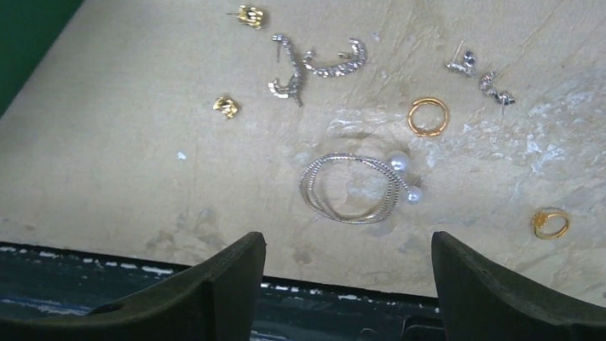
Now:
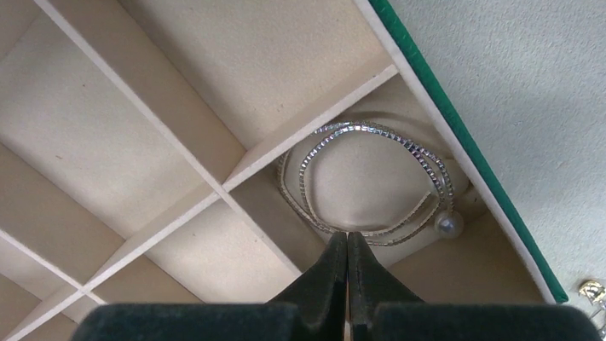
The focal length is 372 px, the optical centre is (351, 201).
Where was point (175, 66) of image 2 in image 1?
out of view
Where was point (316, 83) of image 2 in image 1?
out of view
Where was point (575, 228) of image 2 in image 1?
out of view
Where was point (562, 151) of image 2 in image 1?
out of view
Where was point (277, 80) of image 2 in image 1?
out of view
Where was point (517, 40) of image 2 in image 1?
out of view
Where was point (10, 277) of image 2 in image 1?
out of view
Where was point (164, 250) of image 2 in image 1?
out of view
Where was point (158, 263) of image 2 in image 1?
out of view
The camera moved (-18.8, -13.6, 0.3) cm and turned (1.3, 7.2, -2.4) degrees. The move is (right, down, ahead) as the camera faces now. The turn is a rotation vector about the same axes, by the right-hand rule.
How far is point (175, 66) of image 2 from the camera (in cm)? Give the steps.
Match in image 1: out of view, so can't triangulate
Depth by eye ≈ 13.1 cm
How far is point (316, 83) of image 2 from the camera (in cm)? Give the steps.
Match in image 1: out of view, so can't triangulate
Depth by eye ≈ 13.2 cm
